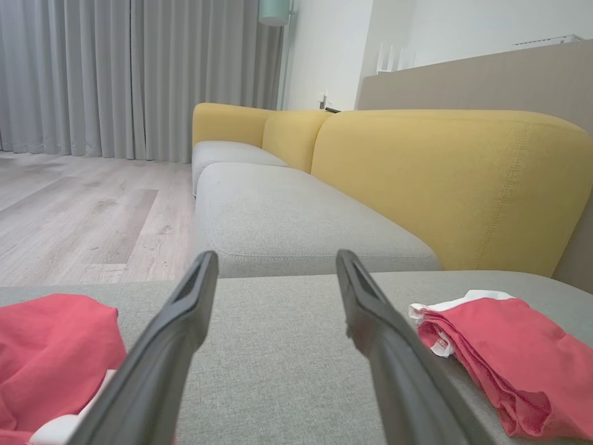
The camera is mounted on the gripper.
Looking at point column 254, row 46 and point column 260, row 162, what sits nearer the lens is point column 260, row 162.
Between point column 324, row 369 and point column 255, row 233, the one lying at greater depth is point column 255, row 233.
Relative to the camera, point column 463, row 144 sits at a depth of 0.78 m.
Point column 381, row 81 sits 1.65 m from the camera.
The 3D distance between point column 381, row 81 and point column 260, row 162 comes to 0.77 m.
